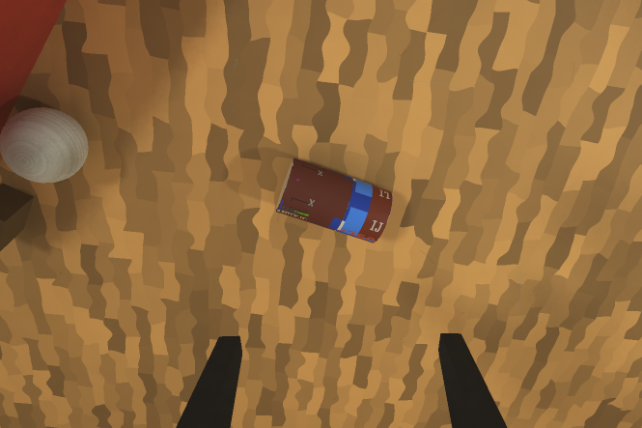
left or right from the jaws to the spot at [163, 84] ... left
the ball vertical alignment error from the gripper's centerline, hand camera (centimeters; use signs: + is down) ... -2.1
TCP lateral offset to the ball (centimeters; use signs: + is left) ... 14.9
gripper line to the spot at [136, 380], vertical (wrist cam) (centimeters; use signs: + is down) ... 19.9
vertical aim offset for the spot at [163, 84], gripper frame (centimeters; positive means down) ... -4.2
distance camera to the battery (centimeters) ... 26.2
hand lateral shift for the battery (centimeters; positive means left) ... 0.3
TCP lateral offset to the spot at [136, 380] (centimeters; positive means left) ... 16.4
